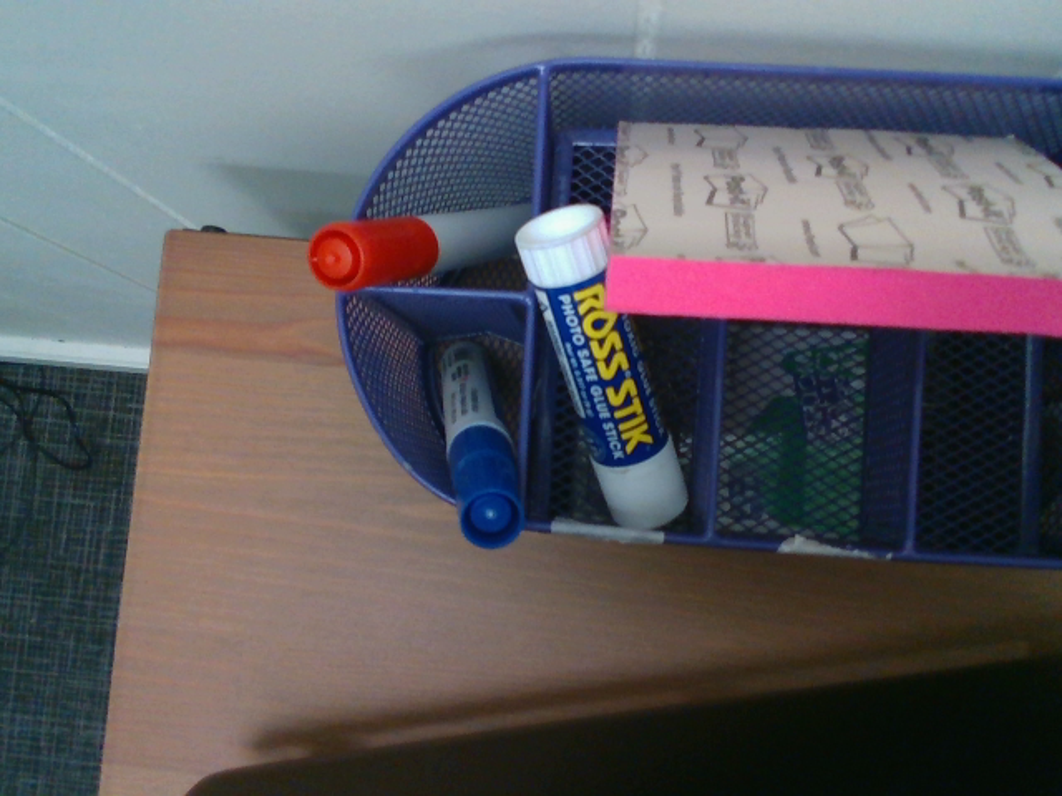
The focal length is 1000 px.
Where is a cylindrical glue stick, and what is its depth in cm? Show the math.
Pixel: (561, 247)
Endpoints: (566, 380), (641, 357)
Size in pixels = √((641 − 566)² + (380 − 357)²) = 78 px
Real size ≈ 1.8 cm
Depth = focal length × real size / size in pixels = 1000 × 1.8 / 78 = 23.1 cm
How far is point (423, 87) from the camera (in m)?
0.290
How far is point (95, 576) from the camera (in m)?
1.039
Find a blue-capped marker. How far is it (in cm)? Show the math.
Pixel: (482, 456)
Endpoints: (446, 451), (510, 439)
Size in pixels = √((510 − 446)² + (451 − 439)²) = 65 px
Real size ≈ 1.5 cm
Depth = focal length × real size / size in pixels = 1000 × 1.5 / 65 = 23.1 cm
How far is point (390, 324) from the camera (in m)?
0.285
